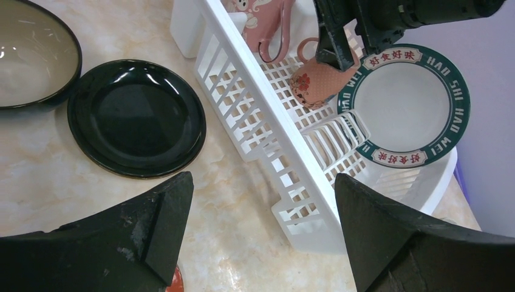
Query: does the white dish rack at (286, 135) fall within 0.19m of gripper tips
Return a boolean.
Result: True
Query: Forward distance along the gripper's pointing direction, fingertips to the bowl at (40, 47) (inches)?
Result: 6.6in
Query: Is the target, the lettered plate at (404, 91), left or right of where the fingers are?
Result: Right
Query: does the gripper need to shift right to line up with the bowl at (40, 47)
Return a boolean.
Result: False
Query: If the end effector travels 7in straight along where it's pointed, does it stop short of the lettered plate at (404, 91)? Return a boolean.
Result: True
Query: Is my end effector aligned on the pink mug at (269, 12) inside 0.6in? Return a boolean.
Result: False
